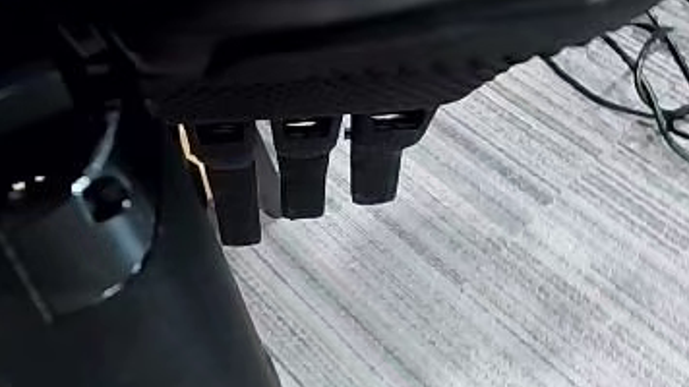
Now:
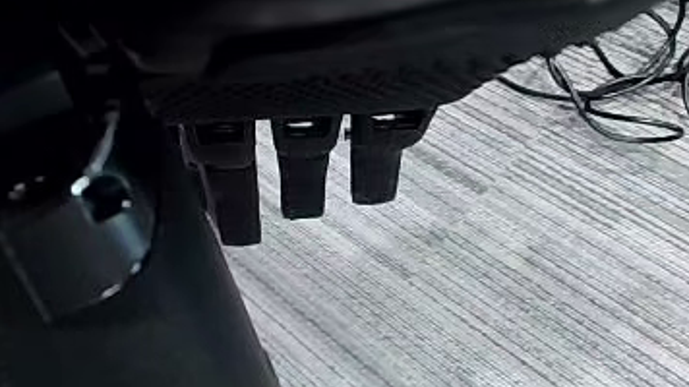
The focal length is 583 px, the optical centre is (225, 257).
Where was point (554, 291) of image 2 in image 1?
[612, 313]
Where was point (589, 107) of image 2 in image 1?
[671, 127]
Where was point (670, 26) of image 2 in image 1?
out of view
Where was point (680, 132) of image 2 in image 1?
out of view
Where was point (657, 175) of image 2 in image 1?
out of view
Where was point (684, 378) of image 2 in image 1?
out of view
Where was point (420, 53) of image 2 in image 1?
on the gripper
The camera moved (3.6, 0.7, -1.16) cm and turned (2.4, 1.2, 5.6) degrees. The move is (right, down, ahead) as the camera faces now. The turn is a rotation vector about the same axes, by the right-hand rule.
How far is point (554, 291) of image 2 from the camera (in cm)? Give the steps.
Same point in image 1: (612, 313)
Lens distortion: small
Corrected for the turn = (612, 313) rotated by (-2.4, -1.2, -5.6) degrees = (601, 300)
Shift in x = 601 - 554 = 47 px
Pixels from centre = 601 - 225 = 376 px
Depth = (focal length * move right - pixels from centre * move ahead) / shift = (583 * 3.6 - 376 * (-1.16)) / 47 = (2098.8 - (-436.16)) / 47 = 2534.96 / 47 = 53.9 cm
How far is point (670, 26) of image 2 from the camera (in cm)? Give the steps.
Same point in image 1: out of view, so can't triangulate
Estimated depth ≈ 58.1 cm
